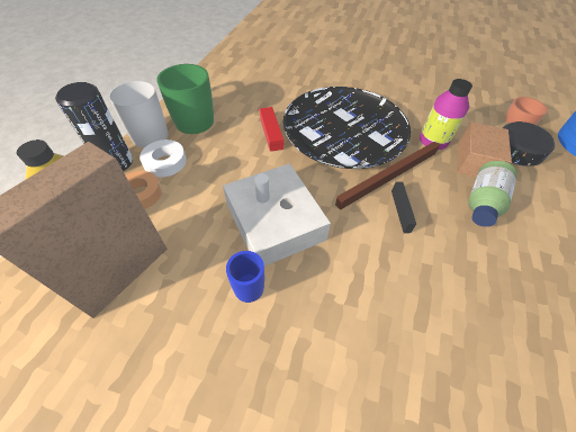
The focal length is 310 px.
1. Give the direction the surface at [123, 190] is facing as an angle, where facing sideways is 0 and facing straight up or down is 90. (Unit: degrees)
0
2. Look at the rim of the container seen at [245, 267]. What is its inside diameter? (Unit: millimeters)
35
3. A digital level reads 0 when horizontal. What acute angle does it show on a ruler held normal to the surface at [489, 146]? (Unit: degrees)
90
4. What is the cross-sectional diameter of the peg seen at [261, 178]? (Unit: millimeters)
18
